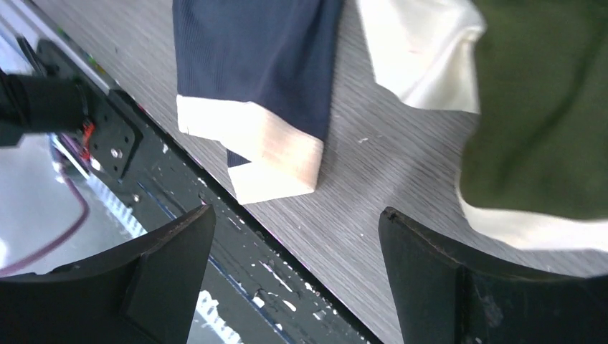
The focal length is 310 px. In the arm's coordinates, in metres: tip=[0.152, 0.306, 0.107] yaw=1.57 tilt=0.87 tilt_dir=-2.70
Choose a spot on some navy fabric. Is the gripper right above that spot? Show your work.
Navy fabric: at (256, 46)
Where the gripper would land: (353, 186)
Gap right in the picture ≈ -0.073 m
Gap up in the picture ≈ 0.107 m
Picture right, in the arm's axes = (cos(yaw), sin(yaw)) = (cos(1.57), sin(1.57)) = (0.001, 1.000)
Picture up, in the arm's axes = (-sin(yaw), cos(yaw)) = (-1.000, 0.001)
Move = gap right · picture right + gap up · picture up = -0.073 · (0.001, 1.000) + 0.107 · (-1.000, 0.001) = (-0.107, -0.073) m
Target = tip + move = (0.152, 0.306) + (-0.107, -0.073) = (0.045, 0.233) m
Distance to move = √((-0.107)² + (-0.073)²) = 0.130 m
Lined up (within 0.02 m)? 0.130 ≥ 0.02, so no
